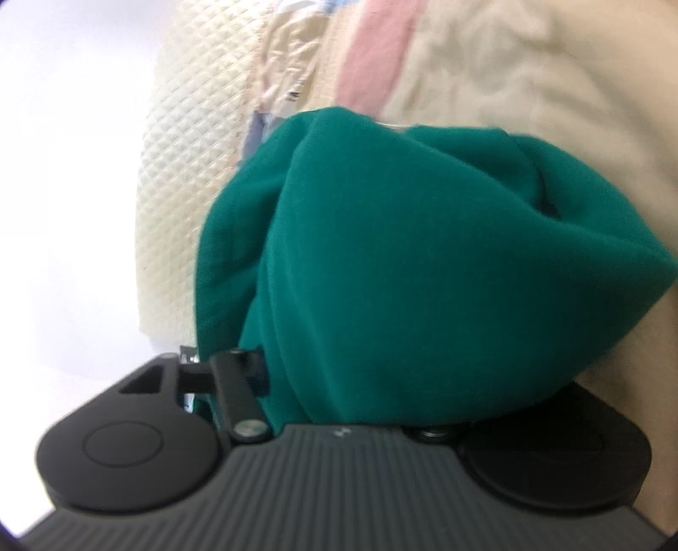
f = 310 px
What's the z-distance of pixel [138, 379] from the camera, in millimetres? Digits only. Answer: 68
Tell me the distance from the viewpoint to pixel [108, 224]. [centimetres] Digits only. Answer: 106.1
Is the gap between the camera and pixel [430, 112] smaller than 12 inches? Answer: Yes
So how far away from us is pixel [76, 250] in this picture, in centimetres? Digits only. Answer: 104.9
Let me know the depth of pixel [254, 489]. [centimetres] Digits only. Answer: 3.9
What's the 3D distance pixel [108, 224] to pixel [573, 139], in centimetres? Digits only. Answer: 147.2
